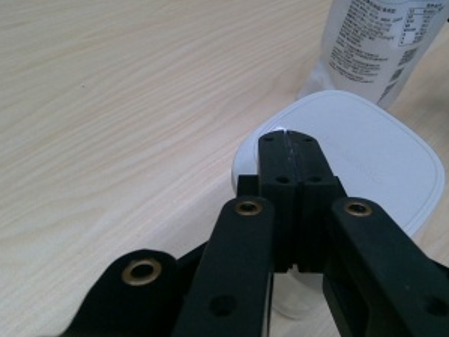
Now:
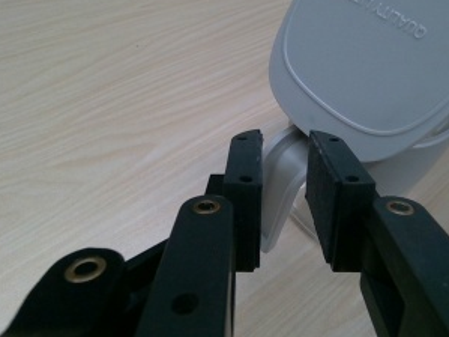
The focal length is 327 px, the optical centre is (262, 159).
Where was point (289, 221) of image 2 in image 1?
hidden
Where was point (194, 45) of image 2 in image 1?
[146, 83]
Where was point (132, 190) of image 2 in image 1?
[80, 267]
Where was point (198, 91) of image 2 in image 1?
[152, 138]
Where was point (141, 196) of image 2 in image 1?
[91, 274]
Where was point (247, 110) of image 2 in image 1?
[204, 159]
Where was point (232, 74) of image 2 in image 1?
[187, 116]
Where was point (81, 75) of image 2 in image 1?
[20, 128]
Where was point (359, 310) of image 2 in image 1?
out of view
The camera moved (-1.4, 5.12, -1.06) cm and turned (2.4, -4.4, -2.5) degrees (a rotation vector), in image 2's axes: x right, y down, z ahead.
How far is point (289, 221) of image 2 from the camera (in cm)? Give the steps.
In image 1: hidden, so can't triangulate
Depth ≈ 21.7 cm
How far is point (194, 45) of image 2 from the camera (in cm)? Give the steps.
In image 1: (146, 83)
Lens distortion: small
Corrected for the turn = (146, 83) rotated by (-2.4, 4.4, 2.5) degrees = (177, 95)
Disparity in y = 95 - 45 = 50 px
Pixels from centre = 95 - 159 = -64 px
Depth = (focal length · move down - pixels from centre · move ahead) / disparity = (327 · 5.12 - (-64) · (-1.06)) / 50 = (1674.24 - 67.84) / 50 = 1606.4 / 50 = 32.1 cm
